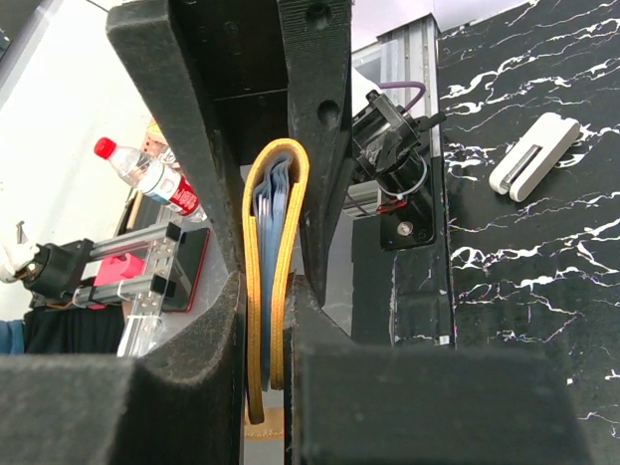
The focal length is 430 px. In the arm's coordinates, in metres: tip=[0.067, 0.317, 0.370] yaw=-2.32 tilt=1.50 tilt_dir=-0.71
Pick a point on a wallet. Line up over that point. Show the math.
Wallet: pixel (274, 257)
Spot straight below the gripper: (499, 434)
Gap right in the image ≈ 0.016 m (measured parallel to the ground, though from here the point appears left of the landing spot)
Gap up in the image ≈ -0.007 m (measured parallel to the ground, though from here the point appears above the landing spot)
Image right, in the arm's axes = (cos(yaw), sin(yaw)) = (cos(-2.32), sin(-2.32)) = (-0.681, -0.732)
Image up, in the arm's axes = (-sin(yaw), cos(yaw)) = (0.732, -0.681)
Move = gap right × image right + gap up × image up = 0.016 × (-0.681, -0.732) + (-0.007) × (0.732, -0.681) = (-0.016, -0.007) m
Target = tip + move = (0.067, 0.317) + (-0.016, -0.007) = (0.051, 0.310) m
Distance to move = √((-0.016)² + (-0.007)²) = 0.017 m
Already lined up (within 0.02 m)? 0.017 < 0.02, so yes
